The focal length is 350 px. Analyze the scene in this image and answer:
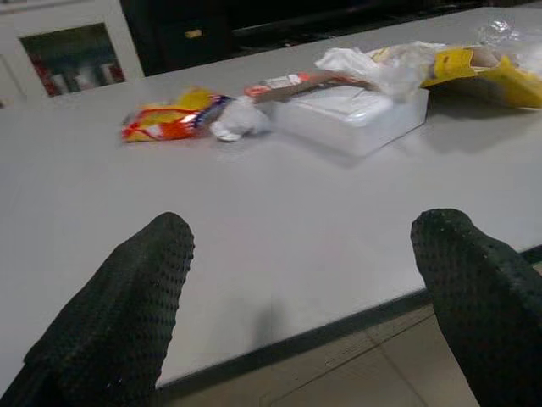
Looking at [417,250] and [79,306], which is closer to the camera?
[79,306]

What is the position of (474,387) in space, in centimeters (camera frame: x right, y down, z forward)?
(4.3, 3.9, 7.2)

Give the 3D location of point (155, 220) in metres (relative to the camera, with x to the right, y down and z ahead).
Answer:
(-0.032, 0.004, 0.093)

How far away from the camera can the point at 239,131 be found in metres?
0.372

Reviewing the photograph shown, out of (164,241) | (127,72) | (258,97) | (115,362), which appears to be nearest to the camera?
(115,362)

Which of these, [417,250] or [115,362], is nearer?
[115,362]

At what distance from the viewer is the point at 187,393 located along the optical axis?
0.168m

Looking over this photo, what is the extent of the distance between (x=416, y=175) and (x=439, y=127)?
96 millimetres

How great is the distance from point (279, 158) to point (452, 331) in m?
0.270

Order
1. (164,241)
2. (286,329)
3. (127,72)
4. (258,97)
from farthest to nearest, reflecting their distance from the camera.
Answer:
(127,72), (258,97), (286,329), (164,241)

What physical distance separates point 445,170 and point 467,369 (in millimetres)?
239

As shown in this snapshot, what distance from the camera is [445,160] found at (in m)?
0.295

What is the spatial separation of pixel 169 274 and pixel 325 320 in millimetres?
120

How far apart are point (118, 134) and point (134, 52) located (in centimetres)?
76.3

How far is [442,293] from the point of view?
0.085m

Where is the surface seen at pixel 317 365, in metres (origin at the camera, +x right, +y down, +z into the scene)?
(0.024, 0.087, 0.185)

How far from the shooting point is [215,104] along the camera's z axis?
410 millimetres

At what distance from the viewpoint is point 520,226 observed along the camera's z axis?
0.218 metres

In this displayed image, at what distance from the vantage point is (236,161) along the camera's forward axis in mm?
343

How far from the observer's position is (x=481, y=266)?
7.0cm

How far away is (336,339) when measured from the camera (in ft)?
0.601

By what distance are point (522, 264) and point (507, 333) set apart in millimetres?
14

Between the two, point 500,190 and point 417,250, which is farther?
point 500,190
